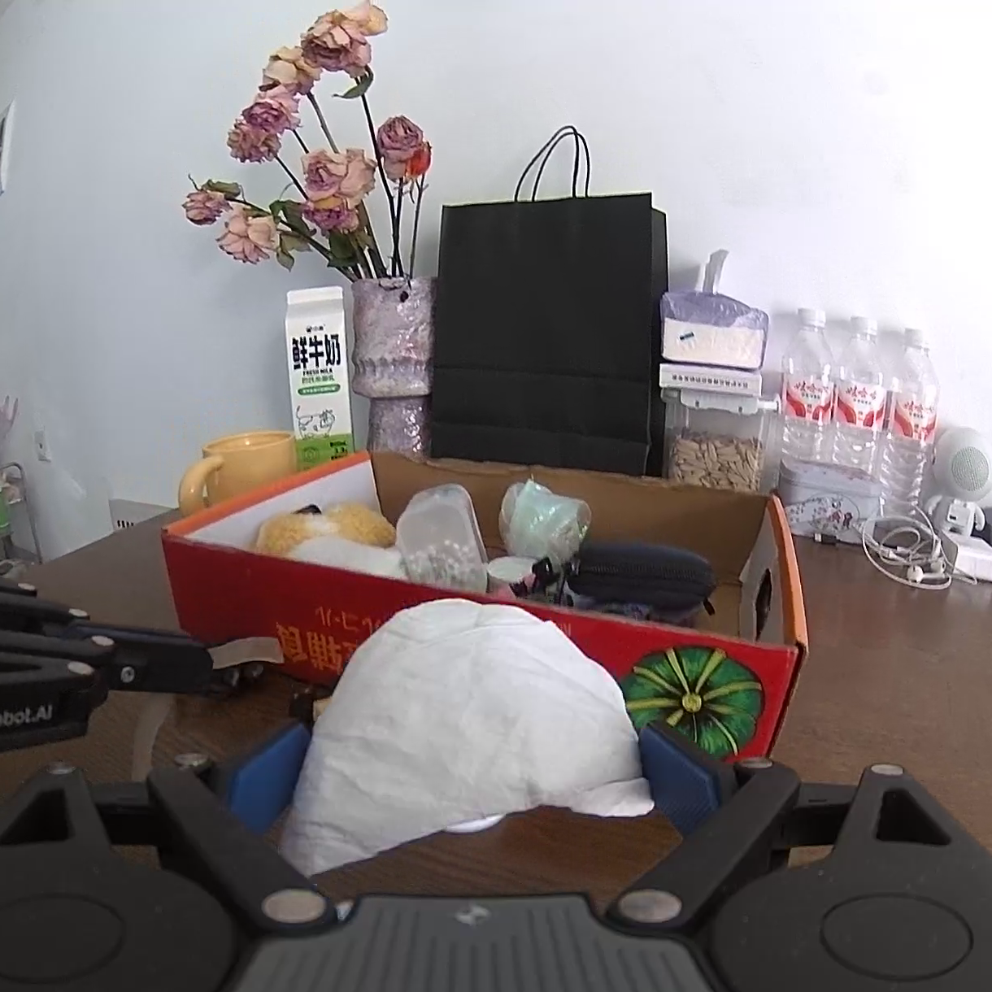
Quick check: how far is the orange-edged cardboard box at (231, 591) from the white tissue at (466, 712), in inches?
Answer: Taking depth into account, the orange-edged cardboard box at (231, 591) and the white tissue at (466, 712) are 8.5 inches apart.
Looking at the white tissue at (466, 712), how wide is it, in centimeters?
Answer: For the white tissue at (466, 712), the width is 7.2 centimeters.
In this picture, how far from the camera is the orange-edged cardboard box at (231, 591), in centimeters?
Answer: Seen from the camera, the orange-edged cardboard box at (231, 591) lies at a depth of 29.9 centimeters.
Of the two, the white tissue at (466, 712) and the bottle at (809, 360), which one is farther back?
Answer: Of the white tissue at (466, 712) and the bottle at (809, 360), the one farther from the camera is the bottle.
